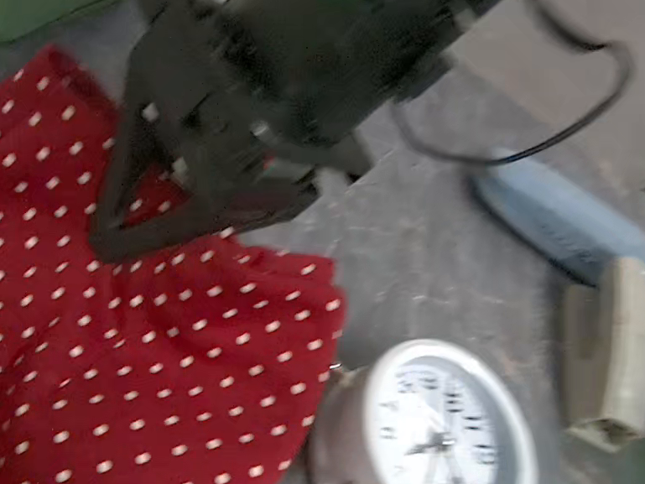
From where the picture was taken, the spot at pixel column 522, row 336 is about 0.342 meters away.
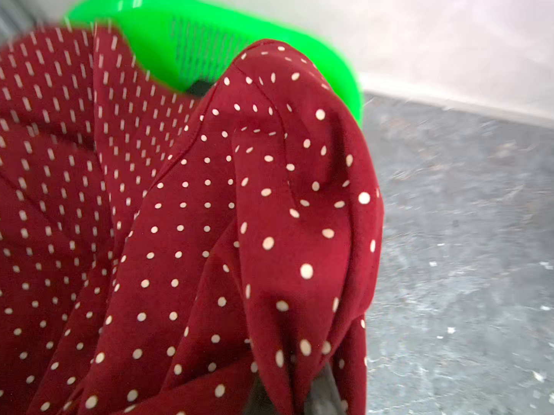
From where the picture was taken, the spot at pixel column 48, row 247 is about 0.194 meters away.
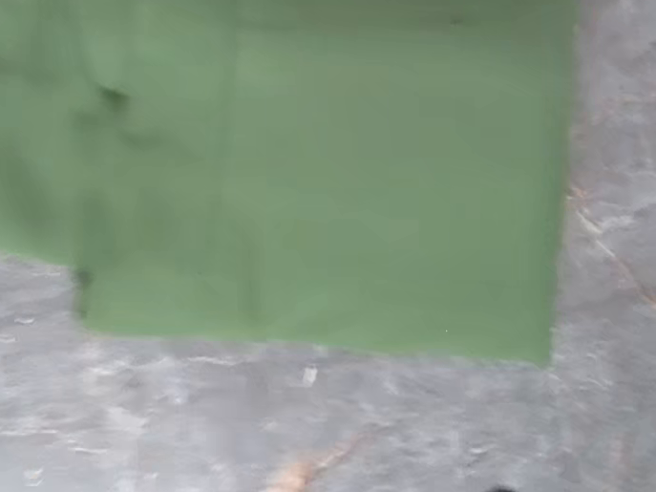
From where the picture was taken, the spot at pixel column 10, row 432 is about 0.244 meters away.
